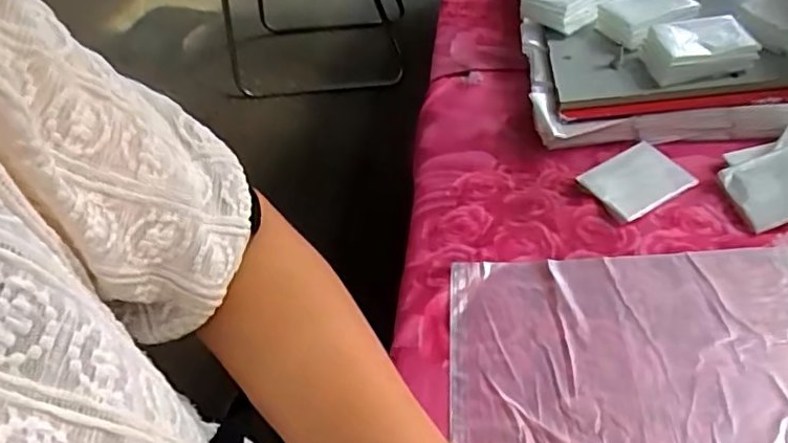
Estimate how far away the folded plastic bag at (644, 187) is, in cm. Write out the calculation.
Edge pixels: (576, 177), (697, 181)
Physical span ≈ 10.5 cm
Apparent span = √((697 - 576)² + (181 - 177)²) = 121 px
Focal length ≈ 620 px
Depth = focal length × physical span / apparent span = 620 × 10.5 / 121 = 53.8 cm
